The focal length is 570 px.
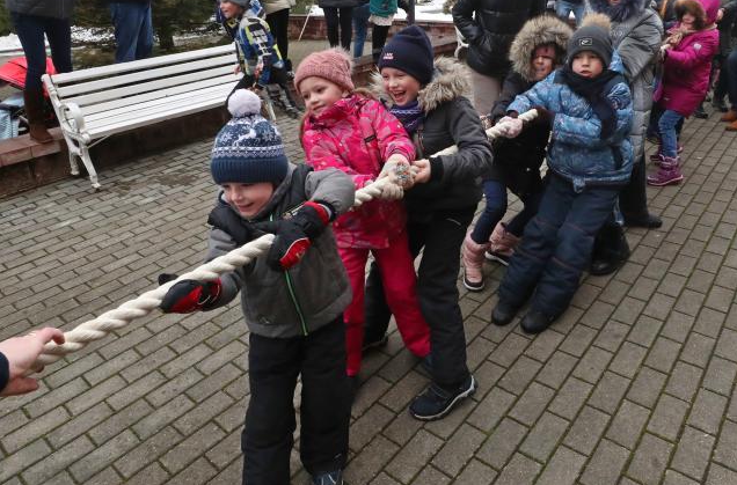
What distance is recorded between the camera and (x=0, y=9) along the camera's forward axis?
8262 mm

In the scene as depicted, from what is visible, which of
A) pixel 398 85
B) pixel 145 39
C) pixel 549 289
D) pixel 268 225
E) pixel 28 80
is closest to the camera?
pixel 268 225

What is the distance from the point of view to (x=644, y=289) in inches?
146

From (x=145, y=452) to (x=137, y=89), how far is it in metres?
4.39

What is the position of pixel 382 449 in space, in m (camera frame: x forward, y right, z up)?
(2.59, 0.06, -0.91)

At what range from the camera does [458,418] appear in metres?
2.74

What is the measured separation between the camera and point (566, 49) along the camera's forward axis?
335cm

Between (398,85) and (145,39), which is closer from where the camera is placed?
(398,85)

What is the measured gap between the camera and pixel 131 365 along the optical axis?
3.15 m

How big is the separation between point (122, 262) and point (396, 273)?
94.1 inches

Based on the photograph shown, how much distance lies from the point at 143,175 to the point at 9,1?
188 centimetres

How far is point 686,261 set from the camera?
402 cm

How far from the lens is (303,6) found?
1556 cm

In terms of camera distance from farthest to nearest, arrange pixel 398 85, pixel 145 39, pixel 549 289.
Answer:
pixel 145 39, pixel 549 289, pixel 398 85

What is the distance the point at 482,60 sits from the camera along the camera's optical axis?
448 cm

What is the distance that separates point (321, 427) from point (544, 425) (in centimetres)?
106

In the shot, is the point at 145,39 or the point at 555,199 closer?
the point at 555,199

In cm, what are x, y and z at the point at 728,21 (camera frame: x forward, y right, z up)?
(689, 448, 276)

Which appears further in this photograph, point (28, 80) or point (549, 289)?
point (28, 80)

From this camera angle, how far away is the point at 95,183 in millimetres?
5365

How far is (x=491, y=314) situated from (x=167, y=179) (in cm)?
364

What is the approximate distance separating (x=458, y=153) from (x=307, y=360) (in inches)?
41.6

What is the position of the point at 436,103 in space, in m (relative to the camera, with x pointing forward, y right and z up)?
(2.57, 0.31, 0.64)
